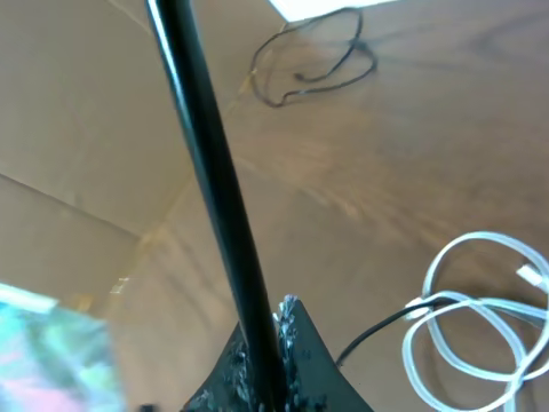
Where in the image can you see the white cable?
(496, 332)

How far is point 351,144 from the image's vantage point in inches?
19.99

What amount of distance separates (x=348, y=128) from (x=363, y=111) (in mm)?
31

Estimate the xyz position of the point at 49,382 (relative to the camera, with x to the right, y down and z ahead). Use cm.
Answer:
(-52.1, 41.0, 84.0)

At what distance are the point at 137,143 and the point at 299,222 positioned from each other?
44.1cm

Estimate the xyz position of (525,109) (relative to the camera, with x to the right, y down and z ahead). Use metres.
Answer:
(0.239, -0.092, 0.356)

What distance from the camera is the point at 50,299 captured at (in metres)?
0.782

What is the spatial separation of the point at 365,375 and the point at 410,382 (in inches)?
1.70

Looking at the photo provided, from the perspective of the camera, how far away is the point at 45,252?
0.745 meters

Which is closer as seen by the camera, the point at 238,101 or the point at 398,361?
the point at 398,361

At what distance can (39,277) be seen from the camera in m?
0.756

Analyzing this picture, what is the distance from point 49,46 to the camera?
0.643m

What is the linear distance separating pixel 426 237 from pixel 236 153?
454mm

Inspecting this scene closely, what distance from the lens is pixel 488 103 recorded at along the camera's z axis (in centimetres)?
38.7

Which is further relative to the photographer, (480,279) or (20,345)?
(20,345)

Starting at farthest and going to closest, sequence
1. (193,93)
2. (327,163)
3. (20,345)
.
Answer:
(20,345), (327,163), (193,93)

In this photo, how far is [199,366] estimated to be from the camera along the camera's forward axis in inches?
20.34

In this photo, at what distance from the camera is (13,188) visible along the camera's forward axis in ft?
2.241
